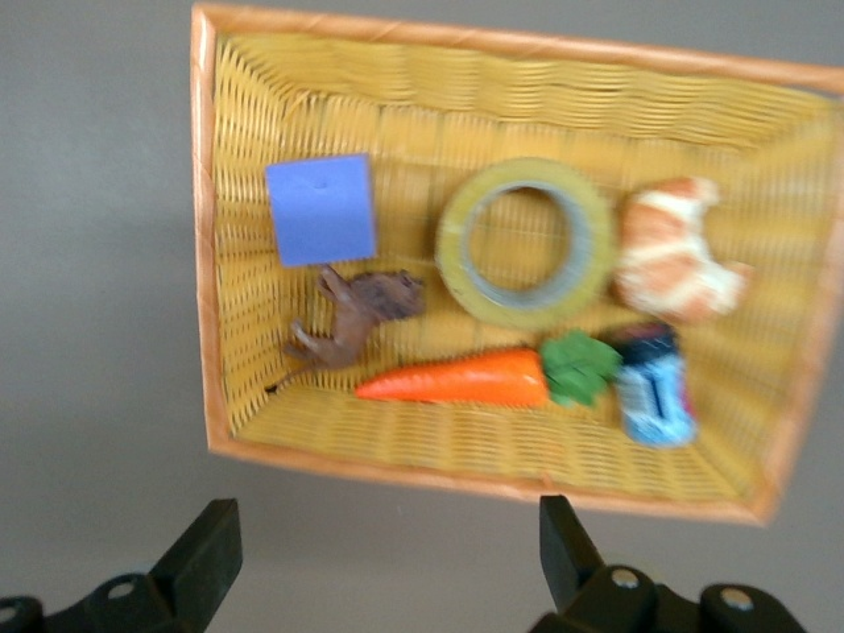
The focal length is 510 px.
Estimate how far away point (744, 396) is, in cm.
35.5
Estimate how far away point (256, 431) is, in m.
0.36
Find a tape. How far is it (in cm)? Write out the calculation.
Position in the image: (541, 306)
Endpoints: (437, 243), (613, 243)
Size in pixels = 613 - 437 = 176 px
Actual size ≈ 11.2 cm
Distance from the camera = focal length · actual size / size in pixels = 510 · 11.2 / 176 = 32.5 cm
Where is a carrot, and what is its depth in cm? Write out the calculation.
Position in the image: (503, 376)
Endpoints: (375, 377), (543, 377)
Size in pixels = 543 - 375 = 168 px
Actual size ≈ 12.4 cm
Distance from the camera = focal length · actual size / size in pixels = 510 · 12.4 / 168 = 37.6 cm
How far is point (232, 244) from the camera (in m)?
0.34
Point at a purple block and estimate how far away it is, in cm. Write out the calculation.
Position in the image: (321, 197)
Endpoints: (315, 158), (328, 262)
Size in pixels = √((328 - 315)² + (262 - 158)²) = 105 px
Actual size ≈ 6.2 cm
Distance from the camera = focal length · actual size / size in pixels = 510 · 6.2 / 105 = 30.1 cm
